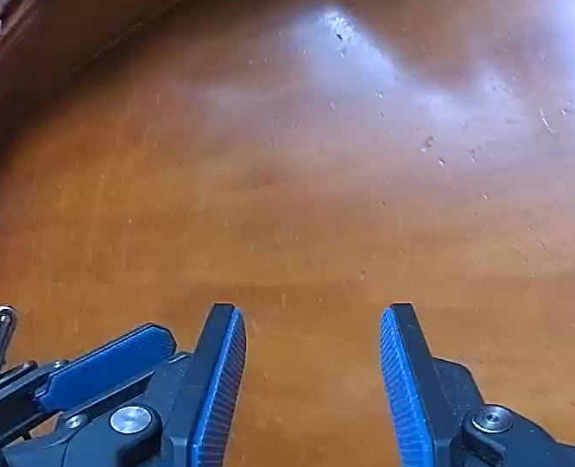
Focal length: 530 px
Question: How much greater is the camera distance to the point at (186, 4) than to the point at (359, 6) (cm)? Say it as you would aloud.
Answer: thirteen centimetres

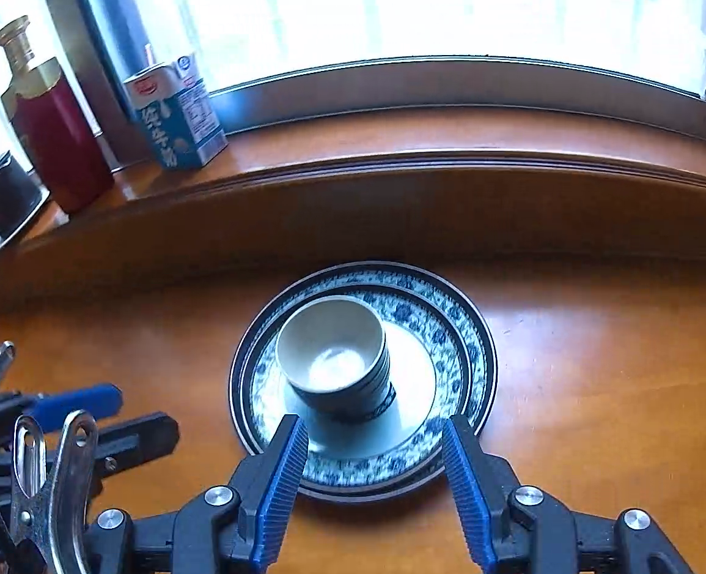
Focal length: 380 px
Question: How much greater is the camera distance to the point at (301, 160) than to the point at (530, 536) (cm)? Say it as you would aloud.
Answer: twenty-one centimetres

